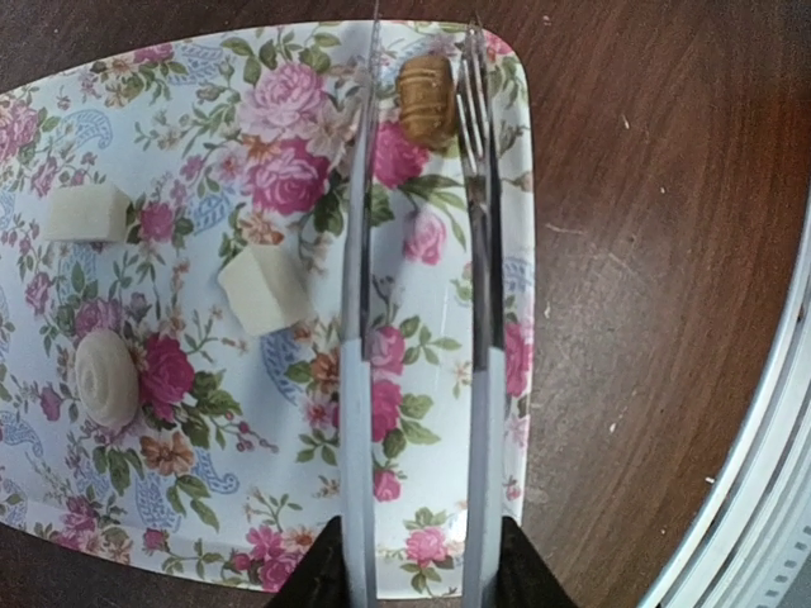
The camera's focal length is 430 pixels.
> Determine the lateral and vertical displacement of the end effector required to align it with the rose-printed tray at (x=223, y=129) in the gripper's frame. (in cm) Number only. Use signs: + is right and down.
-7.6, -9.4
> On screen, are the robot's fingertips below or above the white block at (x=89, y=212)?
below
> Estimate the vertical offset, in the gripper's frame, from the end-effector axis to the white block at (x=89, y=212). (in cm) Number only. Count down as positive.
-7.1
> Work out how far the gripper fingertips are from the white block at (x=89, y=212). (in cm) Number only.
15.6
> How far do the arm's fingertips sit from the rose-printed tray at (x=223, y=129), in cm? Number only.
15.3
